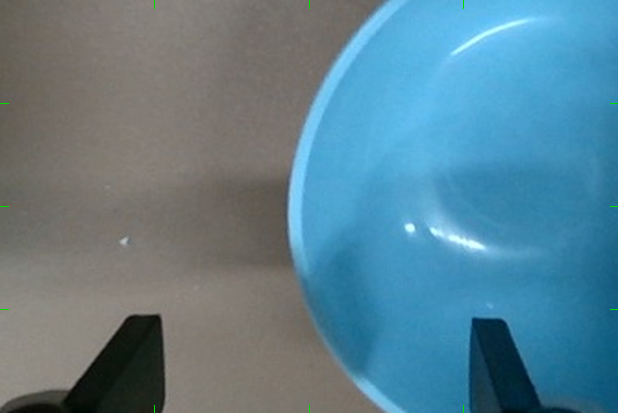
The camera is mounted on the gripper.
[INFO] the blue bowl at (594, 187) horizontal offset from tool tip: right 7.7 centimeters
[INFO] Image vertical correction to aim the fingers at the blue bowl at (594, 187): up
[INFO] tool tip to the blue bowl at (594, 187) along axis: 4.1 centimeters
